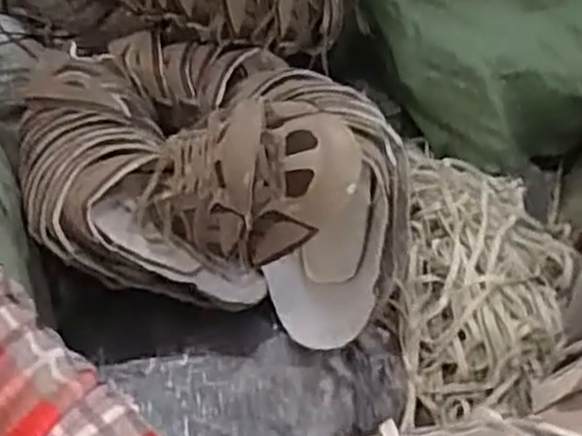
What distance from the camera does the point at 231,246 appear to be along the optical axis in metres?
0.781

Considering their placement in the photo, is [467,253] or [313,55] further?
[313,55]

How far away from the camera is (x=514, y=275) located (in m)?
0.871

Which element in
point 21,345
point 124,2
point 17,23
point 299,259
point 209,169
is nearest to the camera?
point 21,345

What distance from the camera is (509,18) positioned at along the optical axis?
3.338ft

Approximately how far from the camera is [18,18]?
1.197 meters

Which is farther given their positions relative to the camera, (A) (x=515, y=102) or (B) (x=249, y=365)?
(A) (x=515, y=102)

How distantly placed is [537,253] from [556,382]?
0.658 ft

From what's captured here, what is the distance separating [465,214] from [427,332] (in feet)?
0.526

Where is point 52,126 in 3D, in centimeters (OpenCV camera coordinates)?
(-27.6, -10.7, 87.9)

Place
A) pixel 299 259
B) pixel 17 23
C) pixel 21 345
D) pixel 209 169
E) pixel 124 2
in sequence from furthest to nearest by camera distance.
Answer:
1. pixel 17 23
2. pixel 124 2
3. pixel 299 259
4. pixel 209 169
5. pixel 21 345

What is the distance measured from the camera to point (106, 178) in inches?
31.16

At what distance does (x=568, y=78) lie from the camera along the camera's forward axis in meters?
1.043

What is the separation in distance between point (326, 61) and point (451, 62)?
17.7cm

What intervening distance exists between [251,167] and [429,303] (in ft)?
0.950

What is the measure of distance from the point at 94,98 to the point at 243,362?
0.340m

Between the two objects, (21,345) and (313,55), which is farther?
(313,55)

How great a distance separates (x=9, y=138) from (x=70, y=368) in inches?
30.33

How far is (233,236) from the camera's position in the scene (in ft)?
2.533

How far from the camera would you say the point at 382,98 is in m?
1.042

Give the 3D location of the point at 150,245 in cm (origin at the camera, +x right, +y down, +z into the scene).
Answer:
(-14.6, 2.8, 80.1)

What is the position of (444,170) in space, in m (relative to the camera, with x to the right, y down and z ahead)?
(0.200, -0.064, 0.998)

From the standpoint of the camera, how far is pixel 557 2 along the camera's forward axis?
39.99 inches
